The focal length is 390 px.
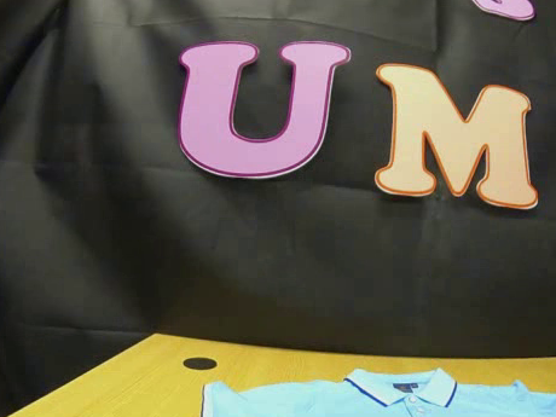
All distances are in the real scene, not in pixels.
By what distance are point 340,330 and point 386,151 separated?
367mm

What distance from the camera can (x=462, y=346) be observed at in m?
0.600

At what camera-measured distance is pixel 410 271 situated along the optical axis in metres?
0.629

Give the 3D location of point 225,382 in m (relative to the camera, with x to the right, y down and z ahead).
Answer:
(-0.076, 0.262, 0.468)

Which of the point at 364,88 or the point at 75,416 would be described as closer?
the point at 75,416

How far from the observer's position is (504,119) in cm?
65.8

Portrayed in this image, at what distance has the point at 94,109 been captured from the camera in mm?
699

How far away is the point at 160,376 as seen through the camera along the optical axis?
0.471 meters

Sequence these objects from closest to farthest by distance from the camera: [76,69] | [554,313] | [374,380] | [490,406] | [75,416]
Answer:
[75,416] < [490,406] < [374,380] < [554,313] < [76,69]

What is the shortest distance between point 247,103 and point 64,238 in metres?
0.439

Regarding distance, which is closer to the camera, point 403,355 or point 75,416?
point 75,416

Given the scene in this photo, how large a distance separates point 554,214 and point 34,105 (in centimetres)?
108.7

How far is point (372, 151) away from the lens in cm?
66.4

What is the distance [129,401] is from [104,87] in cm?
65.6

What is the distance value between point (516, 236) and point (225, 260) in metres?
0.535

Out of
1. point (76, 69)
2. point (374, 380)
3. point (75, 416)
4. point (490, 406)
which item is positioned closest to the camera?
point (75, 416)

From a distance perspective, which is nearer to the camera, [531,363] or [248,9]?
[531,363]

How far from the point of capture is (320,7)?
727mm

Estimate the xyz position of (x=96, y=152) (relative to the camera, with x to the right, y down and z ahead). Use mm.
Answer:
(-349, -135, 686)

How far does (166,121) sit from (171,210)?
19.2 cm

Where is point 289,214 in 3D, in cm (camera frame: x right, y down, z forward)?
(1.9, 1.1, 66.0)

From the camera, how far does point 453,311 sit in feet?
2.005

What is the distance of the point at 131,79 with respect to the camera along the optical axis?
707mm
